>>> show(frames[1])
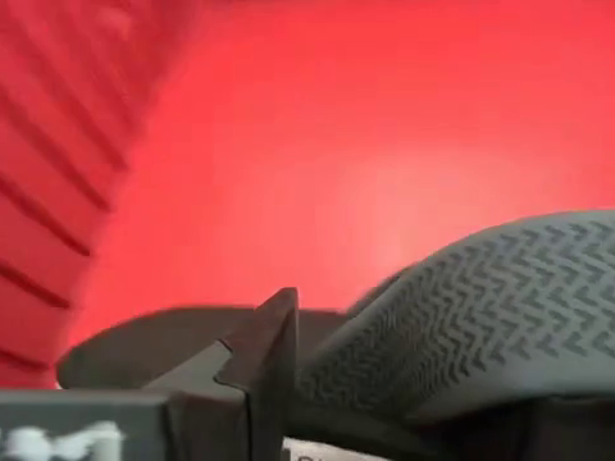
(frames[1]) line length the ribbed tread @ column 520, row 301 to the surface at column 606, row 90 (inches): 10.1
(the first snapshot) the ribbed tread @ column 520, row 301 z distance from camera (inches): 2.5
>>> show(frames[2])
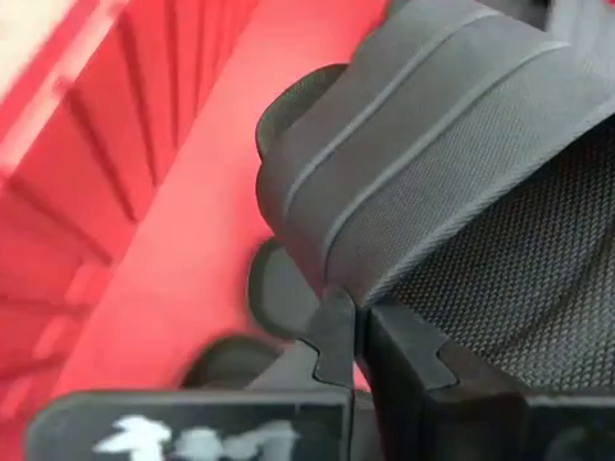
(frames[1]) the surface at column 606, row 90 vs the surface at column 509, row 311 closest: surface at column 509, row 311
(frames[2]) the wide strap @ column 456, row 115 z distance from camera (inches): 3.9
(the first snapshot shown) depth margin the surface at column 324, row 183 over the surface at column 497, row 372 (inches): 7.1
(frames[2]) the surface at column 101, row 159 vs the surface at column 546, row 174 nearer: surface at column 546, row 174
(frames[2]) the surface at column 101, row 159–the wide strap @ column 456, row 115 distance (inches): 6.0
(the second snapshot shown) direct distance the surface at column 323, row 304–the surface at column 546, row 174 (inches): 3.0
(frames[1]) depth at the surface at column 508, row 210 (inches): 8.5
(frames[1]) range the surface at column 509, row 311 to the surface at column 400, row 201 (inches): 6.7
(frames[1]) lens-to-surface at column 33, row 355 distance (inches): 7.5
